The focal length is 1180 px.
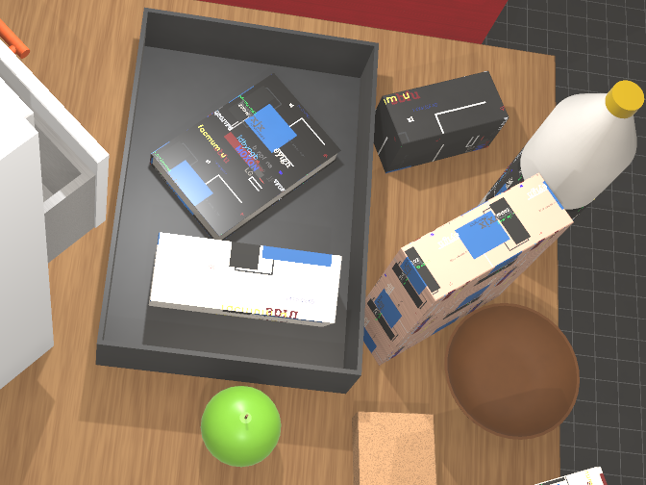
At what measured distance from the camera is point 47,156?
100.1 cm

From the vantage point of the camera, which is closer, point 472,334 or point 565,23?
point 472,334

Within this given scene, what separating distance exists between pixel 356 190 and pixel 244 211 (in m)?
0.13

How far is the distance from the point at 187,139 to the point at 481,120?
1.050ft

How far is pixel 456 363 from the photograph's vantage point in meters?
1.25

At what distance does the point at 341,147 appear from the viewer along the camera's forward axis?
1334mm

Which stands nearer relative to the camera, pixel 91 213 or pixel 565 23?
pixel 91 213

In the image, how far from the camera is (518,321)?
1.28 metres

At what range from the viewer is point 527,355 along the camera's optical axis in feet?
4.21

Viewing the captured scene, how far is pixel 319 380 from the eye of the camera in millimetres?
1192

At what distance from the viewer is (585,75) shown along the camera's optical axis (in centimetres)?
220.5

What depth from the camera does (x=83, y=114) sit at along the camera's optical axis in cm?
129.2

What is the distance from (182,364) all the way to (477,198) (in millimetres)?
399

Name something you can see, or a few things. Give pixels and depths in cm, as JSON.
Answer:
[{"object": "box", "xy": [460, 267], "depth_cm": 106.9}, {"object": "bowl", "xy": [511, 370], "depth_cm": 127.3}]

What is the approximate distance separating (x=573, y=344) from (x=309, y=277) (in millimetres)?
938

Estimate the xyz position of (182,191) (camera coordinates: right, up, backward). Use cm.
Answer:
(-15.1, 5.4, -125.8)

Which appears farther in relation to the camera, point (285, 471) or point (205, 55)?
point (205, 55)

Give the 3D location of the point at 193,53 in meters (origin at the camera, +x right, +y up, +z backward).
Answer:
(-0.147, 0.215, -1.342)
